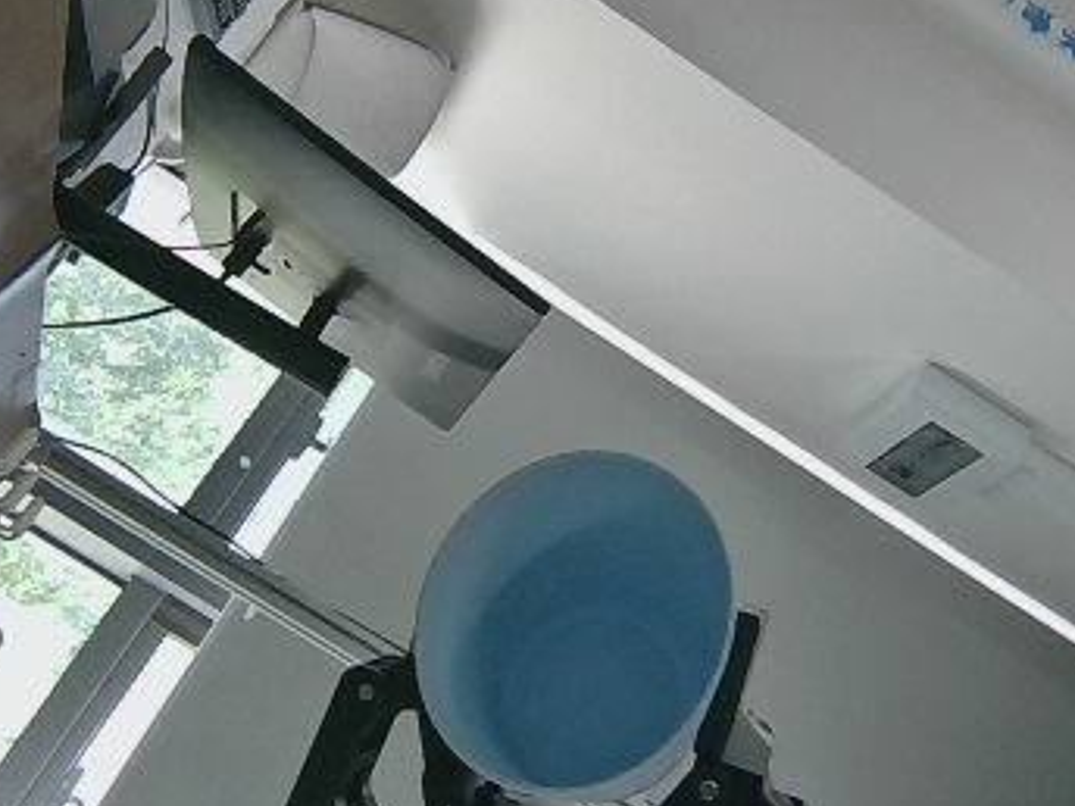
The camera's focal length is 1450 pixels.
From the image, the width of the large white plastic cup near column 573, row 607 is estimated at eight centimetres.
